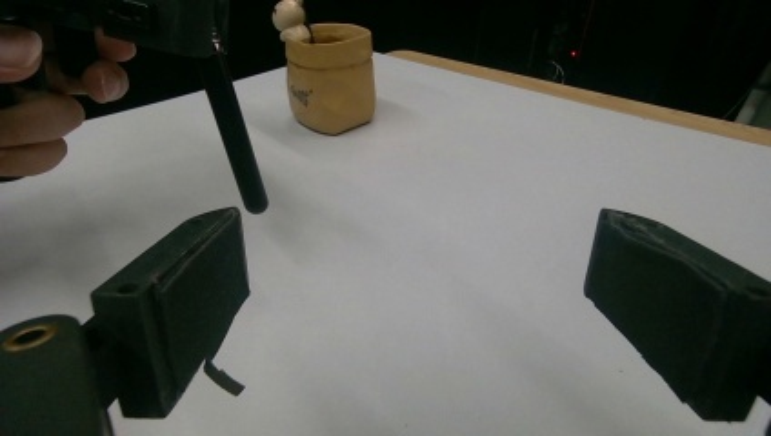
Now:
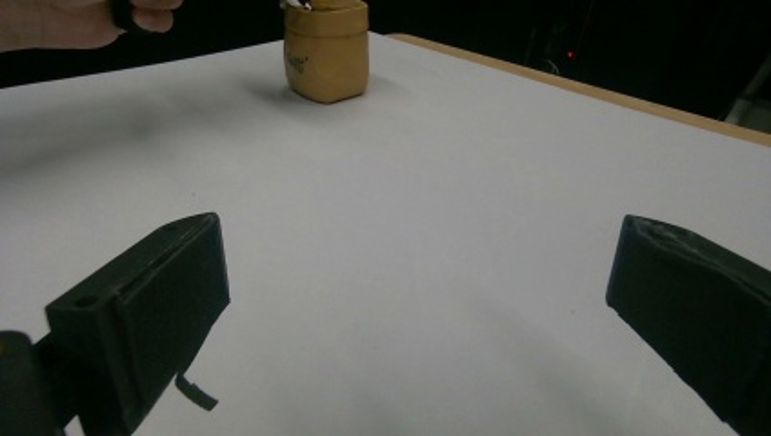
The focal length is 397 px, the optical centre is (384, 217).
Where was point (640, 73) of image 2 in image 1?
[647, 70]
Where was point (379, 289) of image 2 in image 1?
[402, 348]
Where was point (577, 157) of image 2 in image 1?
[599, 179]
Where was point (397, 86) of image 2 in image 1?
[404, 110]
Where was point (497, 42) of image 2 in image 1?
[498, 48]
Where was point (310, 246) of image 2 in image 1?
[326, 299]
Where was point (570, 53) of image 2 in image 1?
[573, 52]
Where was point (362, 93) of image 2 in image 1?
[369, 121]
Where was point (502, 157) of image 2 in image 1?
[520, 184]
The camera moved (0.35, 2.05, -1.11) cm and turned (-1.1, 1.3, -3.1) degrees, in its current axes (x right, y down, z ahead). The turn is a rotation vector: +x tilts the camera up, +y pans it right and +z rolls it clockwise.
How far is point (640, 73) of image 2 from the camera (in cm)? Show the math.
In image 1: (647, 70)
Lens distortion: small
Without the rotation = (647, 70) rotated by (1.1, -1.3, 3.1) degrees = (644, 78)
Parallax in y = 78 - 73 = 5 px, too small to triangulate
Depth ~ 139.7 cm
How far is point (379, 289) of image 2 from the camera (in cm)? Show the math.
In image 1: (402, 348)
Lens distortion: small
Without the rotation = (402, 348) rotated by (1.1, -1.3, 3.1) degrees = (386, 340)
Parallax in y = 340 - 289 = 51 px
Pixels from centre = 340 - 217 = 123 px
Depth = (focal length * move down - pixels from centre * move ahead) / parallax = (397 * 2.05 - 123 * (-1.11)) / 51 = (813.85 - (-136.53)) / 51 = 950.38 / 51 = 18.6 cm
